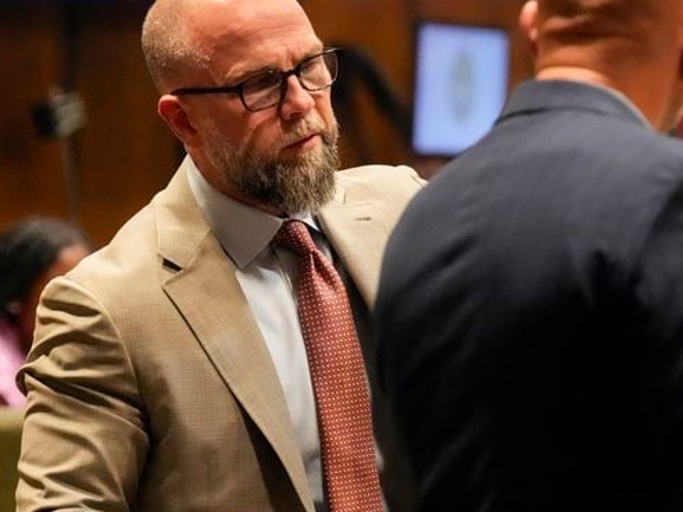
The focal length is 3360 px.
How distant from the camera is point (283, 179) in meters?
3.92

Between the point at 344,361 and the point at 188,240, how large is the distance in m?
0.23

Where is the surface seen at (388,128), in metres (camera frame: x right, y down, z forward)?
(0.17, -0.47, 12.30)

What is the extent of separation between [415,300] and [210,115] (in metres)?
1.21

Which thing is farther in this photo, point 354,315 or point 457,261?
point 354,315

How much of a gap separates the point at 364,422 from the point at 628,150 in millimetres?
1288

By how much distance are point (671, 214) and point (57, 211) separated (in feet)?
30.7

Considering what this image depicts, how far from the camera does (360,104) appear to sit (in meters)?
12.3

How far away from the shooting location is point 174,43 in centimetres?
410

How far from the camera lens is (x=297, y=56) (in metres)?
4.01

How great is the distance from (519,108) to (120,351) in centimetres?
99

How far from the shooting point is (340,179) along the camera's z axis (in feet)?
14.2

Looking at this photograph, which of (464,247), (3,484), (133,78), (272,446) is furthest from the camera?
(133,78)

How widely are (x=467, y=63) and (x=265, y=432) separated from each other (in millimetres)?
8564

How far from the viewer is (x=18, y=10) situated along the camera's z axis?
1177cm

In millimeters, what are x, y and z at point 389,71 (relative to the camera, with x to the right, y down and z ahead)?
(177, -681, 12373)

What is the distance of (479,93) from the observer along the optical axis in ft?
39.8

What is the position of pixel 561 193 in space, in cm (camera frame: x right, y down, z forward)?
(18, -5, 268)

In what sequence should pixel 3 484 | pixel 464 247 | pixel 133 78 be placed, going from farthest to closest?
1. pixel 133 78
2. pixel 3 484
3. pixel 464 247

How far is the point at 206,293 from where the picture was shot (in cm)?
388

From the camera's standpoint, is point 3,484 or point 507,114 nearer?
point 507,114

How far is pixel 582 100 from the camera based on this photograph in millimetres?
2771
